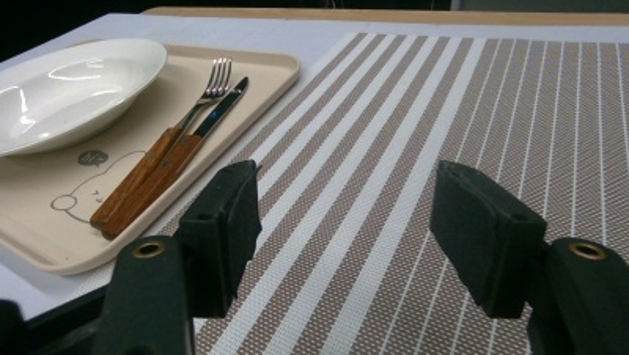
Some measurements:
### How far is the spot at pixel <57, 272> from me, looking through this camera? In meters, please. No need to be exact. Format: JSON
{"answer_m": 0.19}

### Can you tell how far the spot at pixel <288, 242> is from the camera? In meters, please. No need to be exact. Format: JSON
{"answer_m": 0.19}

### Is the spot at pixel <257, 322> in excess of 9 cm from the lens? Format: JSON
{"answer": true}

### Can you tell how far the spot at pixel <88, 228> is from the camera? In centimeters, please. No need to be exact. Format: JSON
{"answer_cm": 22}

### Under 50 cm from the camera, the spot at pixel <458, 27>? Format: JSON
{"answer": true}

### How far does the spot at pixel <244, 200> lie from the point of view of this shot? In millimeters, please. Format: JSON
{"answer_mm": 88}

